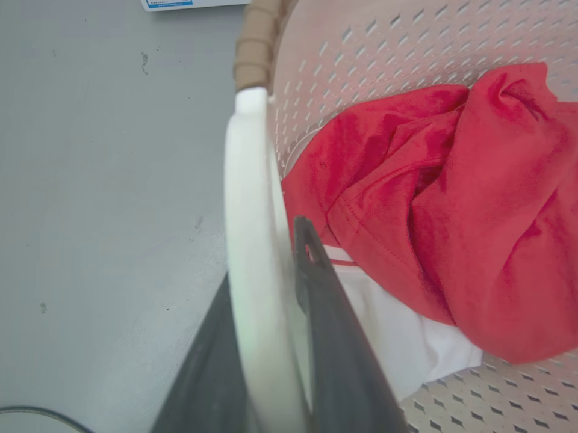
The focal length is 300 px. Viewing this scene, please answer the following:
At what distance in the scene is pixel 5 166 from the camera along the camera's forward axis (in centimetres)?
44.5

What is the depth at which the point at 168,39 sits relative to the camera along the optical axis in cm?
49.8

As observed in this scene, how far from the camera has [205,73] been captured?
0.493 m

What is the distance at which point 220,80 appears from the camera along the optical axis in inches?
19.55

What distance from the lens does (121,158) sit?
0.421 meters

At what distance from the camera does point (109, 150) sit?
1.376ft

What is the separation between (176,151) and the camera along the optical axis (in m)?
0.421

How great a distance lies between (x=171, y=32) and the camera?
0.506 m
